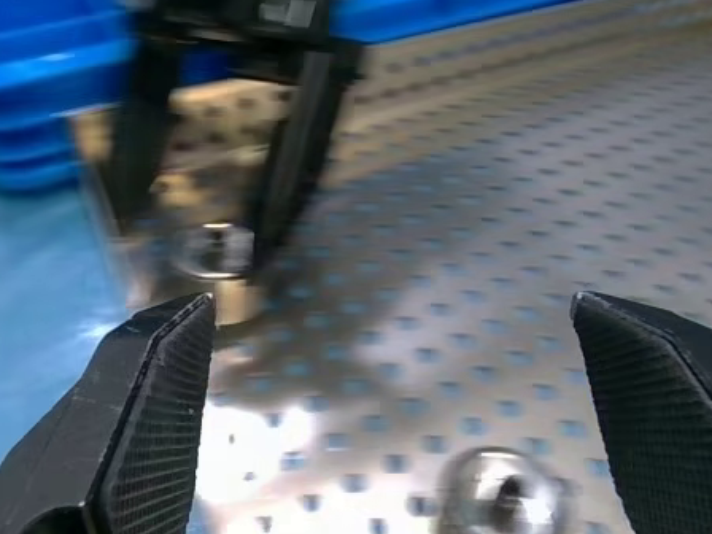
The distance from the camera to point (129, 270) is 22.0 cm.
Point (59, 170) appears at a camera distance of 24.3 cm.
From the look of it, point (690, 353) is 7.7 cm from the camera.
Between point (498, 27) and point (518, 366), the one that comes first in depth is point (518, 366).
From the lens, point (367, 158) is about 28.3 cm away.
